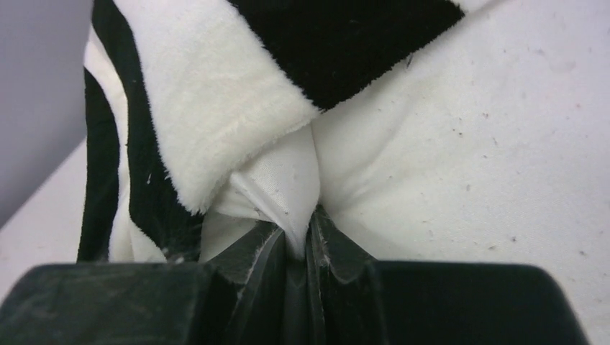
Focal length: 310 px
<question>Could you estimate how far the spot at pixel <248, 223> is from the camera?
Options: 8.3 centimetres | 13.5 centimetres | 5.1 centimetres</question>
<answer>13.5 centimetres</answer>
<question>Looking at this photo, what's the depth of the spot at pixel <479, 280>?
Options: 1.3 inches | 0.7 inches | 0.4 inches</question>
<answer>1.3 inches</answer>
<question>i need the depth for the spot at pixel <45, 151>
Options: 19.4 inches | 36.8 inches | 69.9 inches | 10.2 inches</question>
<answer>19.4 inches</answer>
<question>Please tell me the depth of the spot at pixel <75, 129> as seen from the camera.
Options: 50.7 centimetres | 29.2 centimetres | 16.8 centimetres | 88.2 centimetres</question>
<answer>50.7 centimetres</answer>
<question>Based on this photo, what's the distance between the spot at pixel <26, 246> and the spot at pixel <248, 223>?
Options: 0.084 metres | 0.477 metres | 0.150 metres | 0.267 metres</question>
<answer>0.477 metres</answer>
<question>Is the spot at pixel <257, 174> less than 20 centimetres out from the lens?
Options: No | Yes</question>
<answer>Yes</answer>
